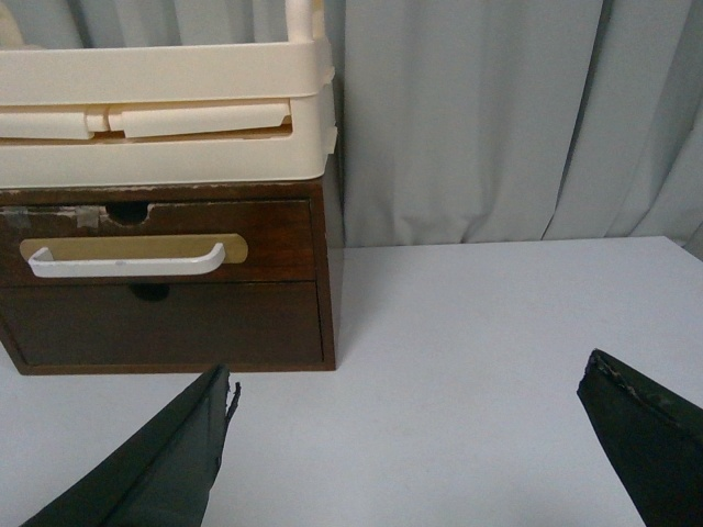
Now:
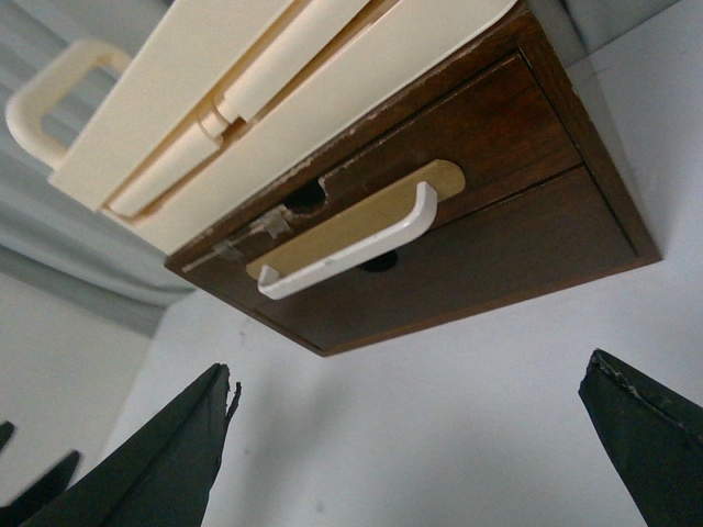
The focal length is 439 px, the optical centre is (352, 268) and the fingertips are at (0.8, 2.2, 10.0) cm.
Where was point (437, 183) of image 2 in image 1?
[229, 250]
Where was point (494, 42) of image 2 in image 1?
[299, 187]
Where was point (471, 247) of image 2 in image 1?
[226, 309]
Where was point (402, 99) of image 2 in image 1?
[237, 187]
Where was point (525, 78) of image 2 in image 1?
[305, 215]
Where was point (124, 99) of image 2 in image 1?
[35, 60]
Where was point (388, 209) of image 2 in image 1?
[187, 249]
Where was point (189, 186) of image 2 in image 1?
[32, 147]
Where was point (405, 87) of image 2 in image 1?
[243, 182]
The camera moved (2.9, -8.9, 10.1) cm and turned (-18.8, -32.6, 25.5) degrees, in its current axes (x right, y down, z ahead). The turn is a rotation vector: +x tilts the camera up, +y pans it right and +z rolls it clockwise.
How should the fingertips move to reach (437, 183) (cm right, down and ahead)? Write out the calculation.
In image 1: (229, 250)
Lens distortion: small
Without the rotation = (229, 250) rotated by (18.8, 32.6, -25.5) degrees = (449, 101)
Parallax in y = 101 - 183 = -82 px
Pixels from centre = 101 - 268 = -167 px
Depth = (focal length · move down - pixels from centre · move ahead) / parallax = (439 · (-8.9) - (-167) · 10.1) / (-82) = (-3907.1 - (-1686.7)) / (-82) = -2220.4 / (-82) = 27.1 cm
Right of the camera = (x - centre x) · depth / focal length = (437 - 352) · 27.1 / 439 = 5.2 cm
Down from the camera = (y - centre y) · depth / focal length = (183 - 268) · 27.1 / 439 = -5.2 cm
From the fingertips = (right, down, depth) - fingertips = (5.2, -5.2, 27.1) - (0.8, 2.2, 10.0) = (4.4, -7.4, 17.1) cm
Between the fingers? no
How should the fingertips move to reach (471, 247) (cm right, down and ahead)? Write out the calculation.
In image 1: (226, 309)
Lens distortion: small
Without the rotation = (226, 309) rotated by (18.8, 32.6, -25.5) degrees = (474, 158)
Parallax in y = 158 - 247 = -89 px
Pixels from centre = 158 - 268 = -110 px
Depth = (focal length · move down - pixels from centre · move ahead) / parallax = (439 · (-8.9) - (-110) · 10.1) / (-89) = (-3907.1 - (-1111)) / (-89) = -2796.1 / (-89) = 31.4 cm
Right of the camera = (x - centre x) · depth / focal length = (471 - 352) · 31.4 / 439 = 8.5 cm
Down from the camera = (y - centre y) · depth / focal length = (247 - 268) · 31.4 / 439 = -1.5 cm
From the fingertips = (right, down, depth) - fingertips = (8.5, -1.5, 31.4) - (0.8, 2.2, 10.0) = (7.7, -3.7, 21.4) cm
Between the fingers? no
